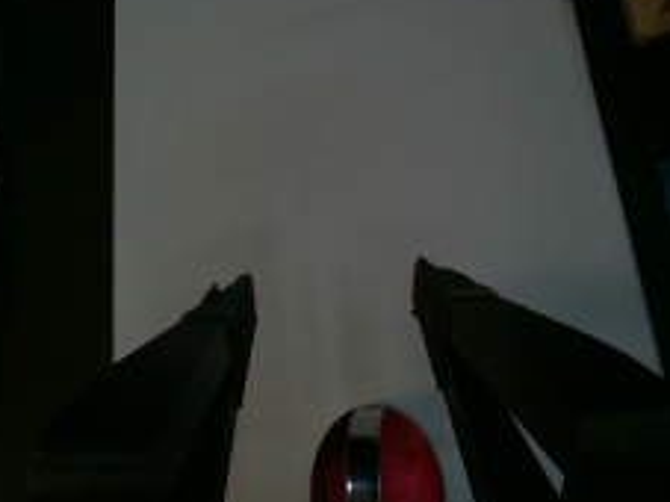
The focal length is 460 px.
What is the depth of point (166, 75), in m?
0.28
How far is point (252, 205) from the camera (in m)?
0.25
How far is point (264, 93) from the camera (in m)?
0.26
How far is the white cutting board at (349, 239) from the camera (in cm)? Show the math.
Physical span ≈ 25.6 cm
Edge pixels: (116, 239), (627, 239)
Span in pixels = 627 - 116 = 511 px
Depth = focal length × physical span / span in pixels = 460 × 25.6 / 511 = 23.0 cm
